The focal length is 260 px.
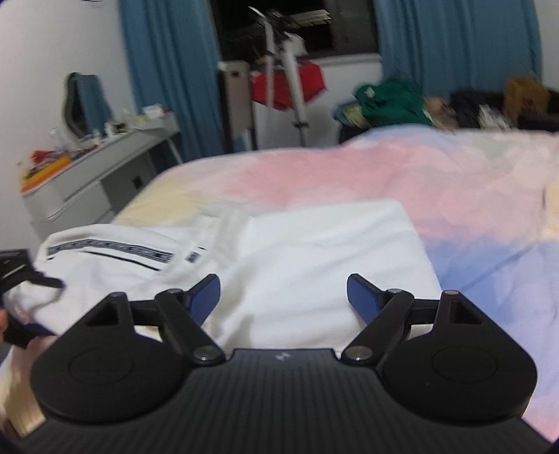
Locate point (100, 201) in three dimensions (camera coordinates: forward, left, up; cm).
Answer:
(112.8, 97.8, 9.0)

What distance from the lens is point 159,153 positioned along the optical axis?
201.2cm

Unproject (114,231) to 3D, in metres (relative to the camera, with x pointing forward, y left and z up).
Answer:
(0.400, 0.310, -0.023)

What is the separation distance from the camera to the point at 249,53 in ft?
7.089

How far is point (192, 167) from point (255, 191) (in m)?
0.229

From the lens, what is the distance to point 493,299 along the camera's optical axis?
21.4cm

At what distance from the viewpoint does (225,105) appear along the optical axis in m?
1.027

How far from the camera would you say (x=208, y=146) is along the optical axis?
1.936m

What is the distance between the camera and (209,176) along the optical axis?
60.6cm

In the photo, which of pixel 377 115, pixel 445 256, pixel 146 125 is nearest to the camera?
pixel 445 256

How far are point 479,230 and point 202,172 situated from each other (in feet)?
1.977

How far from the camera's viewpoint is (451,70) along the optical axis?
1.307 metres

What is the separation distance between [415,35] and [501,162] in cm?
136.2

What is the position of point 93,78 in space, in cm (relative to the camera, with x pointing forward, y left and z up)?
(130.3, 139.8, 102.4)

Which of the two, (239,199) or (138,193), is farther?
(138,193)

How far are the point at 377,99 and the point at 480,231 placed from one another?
1181mm

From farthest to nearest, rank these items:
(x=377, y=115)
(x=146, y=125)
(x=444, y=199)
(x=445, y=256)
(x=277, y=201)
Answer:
(x=146, y=125) > (x=377, y=115) > (x=277, y=201) > (x=444, y=199) > (x=445, y=256)

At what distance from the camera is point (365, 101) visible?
1.277 meters

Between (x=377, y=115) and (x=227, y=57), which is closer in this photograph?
(x=377, y=115)

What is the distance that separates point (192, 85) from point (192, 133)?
394mm

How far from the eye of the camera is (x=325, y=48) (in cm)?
166.5

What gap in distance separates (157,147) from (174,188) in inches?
66.65

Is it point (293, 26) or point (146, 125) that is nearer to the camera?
point (293, 26)
